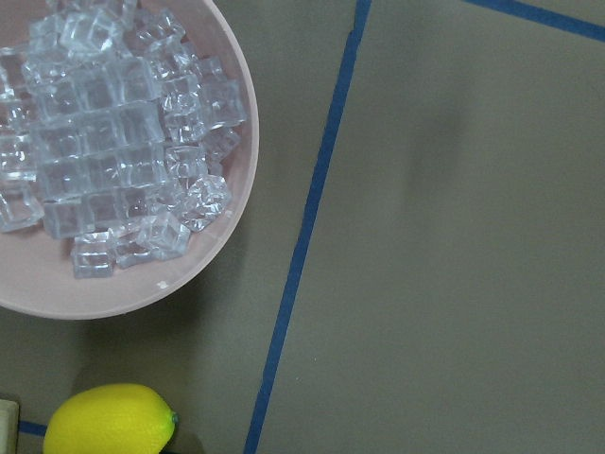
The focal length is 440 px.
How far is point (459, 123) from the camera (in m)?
0.324
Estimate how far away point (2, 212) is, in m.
0.277
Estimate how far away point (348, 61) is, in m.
0.315
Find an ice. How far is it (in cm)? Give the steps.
Location: (22, 212)
Opposite edges: (21, 182), (21, 228)
Apparent span = 228 - 182 = 46 px
Physical span: about 3.0 cm
Distance = focal length * physical span / apparent span = 440 * 3.0 / 46 = 28.7 cm
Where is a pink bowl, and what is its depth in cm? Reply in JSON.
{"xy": [39, 286], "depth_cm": 26.1}
